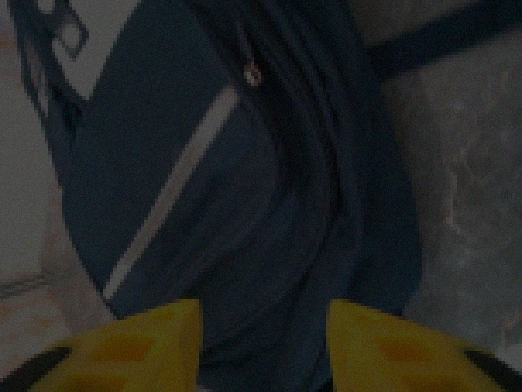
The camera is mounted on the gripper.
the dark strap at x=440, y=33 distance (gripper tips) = 185 mm.
